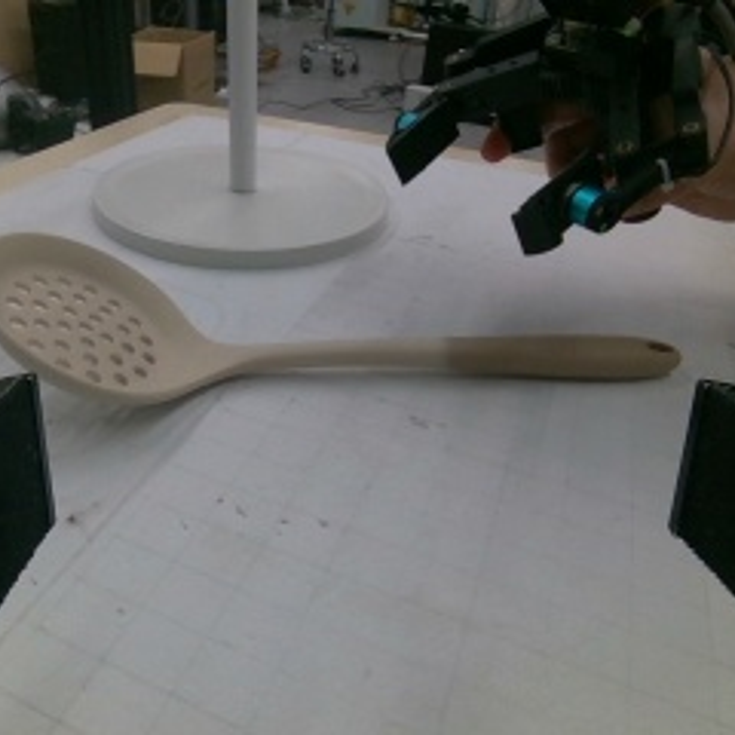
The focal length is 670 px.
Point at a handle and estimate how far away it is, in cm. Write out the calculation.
Position in the image: (552, 356)
Opposite edges: (240, 356), (678, 356)
Apparent size = 678 − 240 = 438 px
Actual size ≈ 21.4 cm
Depth = focal length × actual size ÷ apparent size = 670 × 21.4 ÷ 438 = 32.7 cm
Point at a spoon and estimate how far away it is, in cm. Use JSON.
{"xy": [84, 320], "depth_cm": 29.0}
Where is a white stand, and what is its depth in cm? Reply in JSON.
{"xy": [191, 209], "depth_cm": 44.2}
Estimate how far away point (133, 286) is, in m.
0.326
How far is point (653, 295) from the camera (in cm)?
40.4
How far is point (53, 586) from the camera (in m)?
0.207
